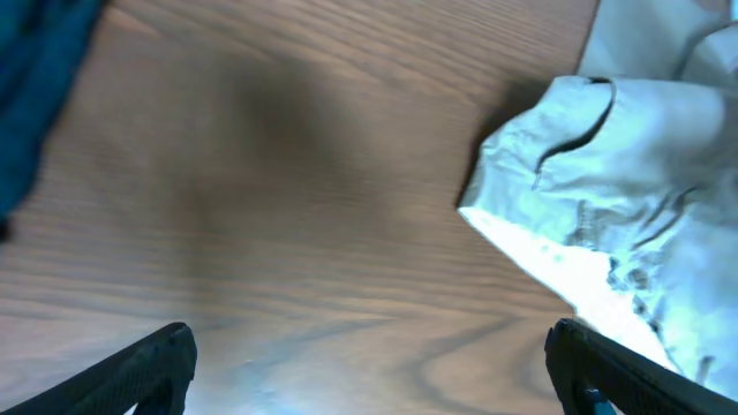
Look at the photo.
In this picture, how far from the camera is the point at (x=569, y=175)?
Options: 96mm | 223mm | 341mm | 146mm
341mm
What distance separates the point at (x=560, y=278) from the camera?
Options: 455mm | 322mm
322mm
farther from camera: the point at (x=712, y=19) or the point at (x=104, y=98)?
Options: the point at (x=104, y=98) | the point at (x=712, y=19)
the point at (x=712, y=19)
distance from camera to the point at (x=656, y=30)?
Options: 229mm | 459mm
459mm
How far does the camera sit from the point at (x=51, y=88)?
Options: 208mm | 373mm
208mm
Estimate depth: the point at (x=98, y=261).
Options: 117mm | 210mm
210mm
